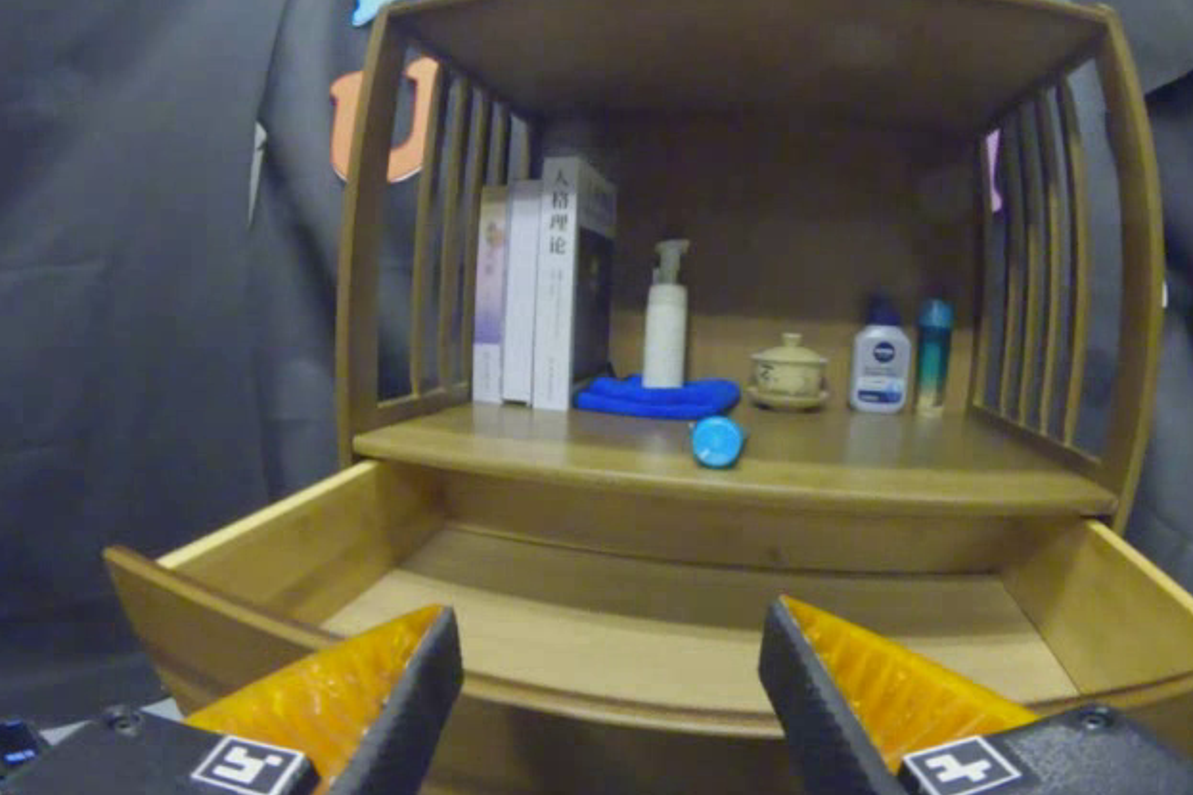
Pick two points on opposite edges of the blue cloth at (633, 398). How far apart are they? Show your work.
Physical span ~ 15.6 cm
Endpoints: (575, 398), (738, 398)
Span in the image = 738 - 575 = 163 px
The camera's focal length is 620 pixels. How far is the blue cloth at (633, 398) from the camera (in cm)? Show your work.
Depth = focal length * physical span / span in the image = 620 * 15.6 / 163 = 59.3 cm
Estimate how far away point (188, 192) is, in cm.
83.2
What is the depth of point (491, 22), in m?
0.419
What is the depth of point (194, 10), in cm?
73.0
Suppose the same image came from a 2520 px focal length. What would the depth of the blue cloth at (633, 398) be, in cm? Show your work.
Depth = focal length * physical span / span in the image = 2520 * 15.6 / 163 = 241.2 cm
